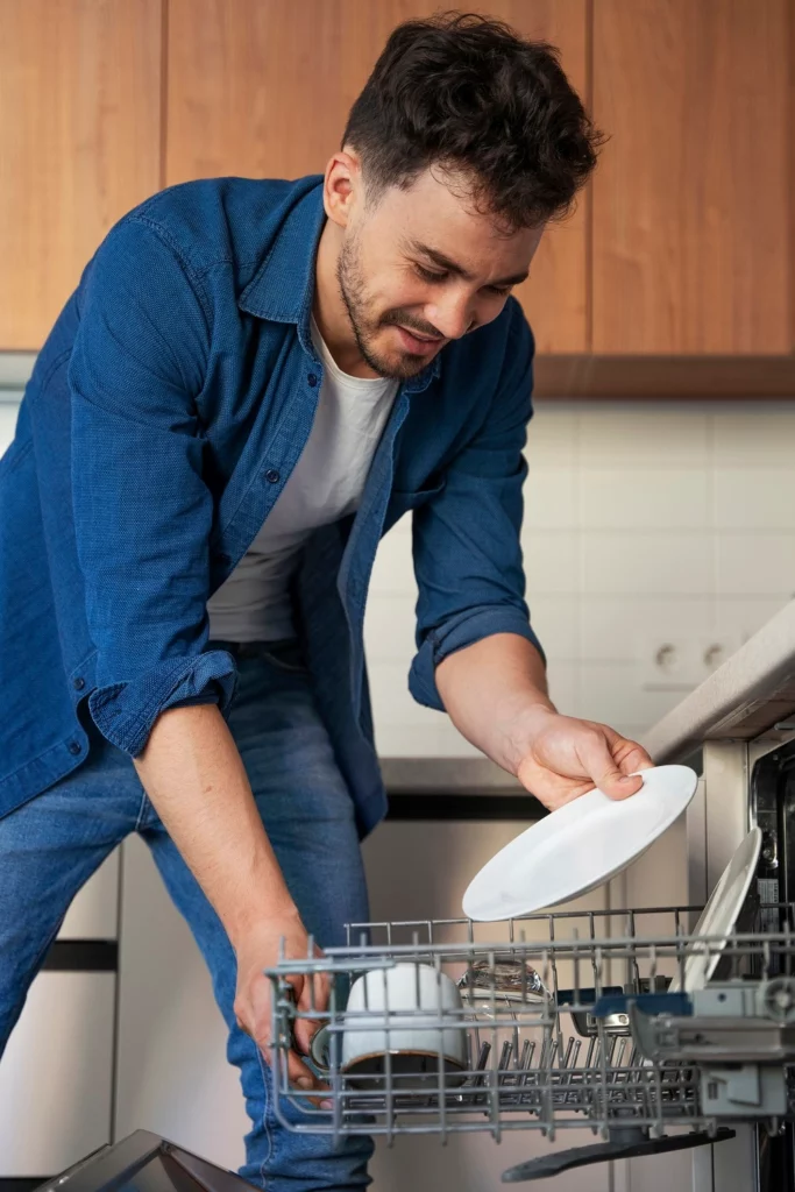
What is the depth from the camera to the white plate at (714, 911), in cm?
160.5
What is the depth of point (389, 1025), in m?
1.592
